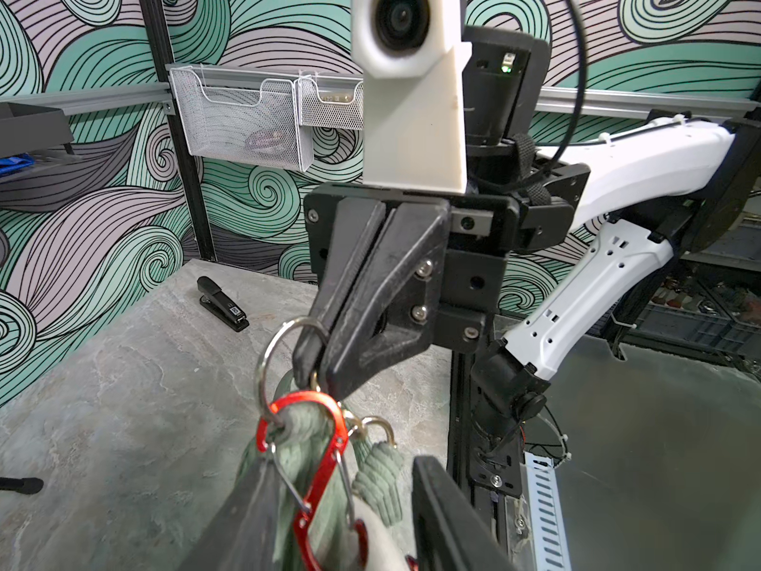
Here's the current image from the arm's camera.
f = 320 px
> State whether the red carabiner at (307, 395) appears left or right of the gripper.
left
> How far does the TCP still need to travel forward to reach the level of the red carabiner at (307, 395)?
0.5in
